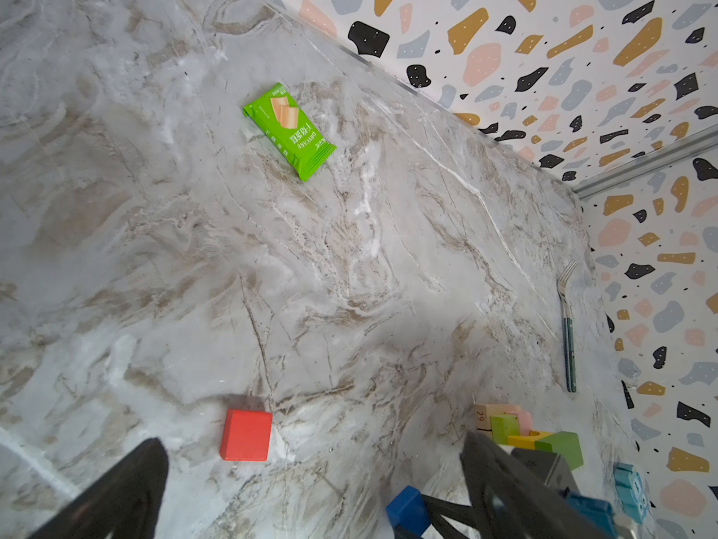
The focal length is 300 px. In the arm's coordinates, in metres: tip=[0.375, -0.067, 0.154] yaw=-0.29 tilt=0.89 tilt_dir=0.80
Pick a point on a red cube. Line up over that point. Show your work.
Red cube: pixel (246, 435)
Where the gripper would land: (210, 417)
Gap right in the image: about 0.022 m
Gap up in the image: about -0.010 m
Image right, in the arm's axes = (cos(yaw), sin(yaw)) = (cos(-0.29), sin(-0.29)) = (0.958, -0.286)
Image up, in the arm's axes = (-sin(yaw), cos(yaw)) = (0.286, 0.958)
Move = gap right * image right + gap up * image up = 0.022 * (0.958, -0.286) + (-0.010) * (0.286, 0.958) = (0.018, -0.016) m
New position = tip + move = (0.375, -0.067) + (0.018, -0.016) = (0.393, -0.083) m
Length of the move = sqrt(0.018^2 + (-0.016)^2) = 0.024 m
Lined up before the move (within 0.02 m)? 0.024 >= 0.02, so no
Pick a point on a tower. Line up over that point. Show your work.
Tower: pixel (511, 427)
Where the gripper would land: (210, 417)
Gap right in the image: about 0.323 m
Gap up in the image: about -0.024 m
Image right, in the arm's axes = (cos(yaw), sin(yaw)) = (cos(-0.29), sin(-0.29)) = (0.958, -0.286)
Image up, in the arm's axes = (-sin(yaw), cos(yaw)) = (0.286, 0.958)
Move = gap right * image right + gap up * image up = 0.323 * (0.958, -0.286) + (-0.024) * (0.286, 0.958) = (0.303, -0.115) m
New position = tip + move = (0.375, -0.067) + (0.303, -0.115) = (0.678, -0.182) m
Length of the move = sqrt(0.303^2 + (-0.115)^2) = 0.324 m
Lined up before the move (within 0.02 m)? 0.324 >= 0.02, so no
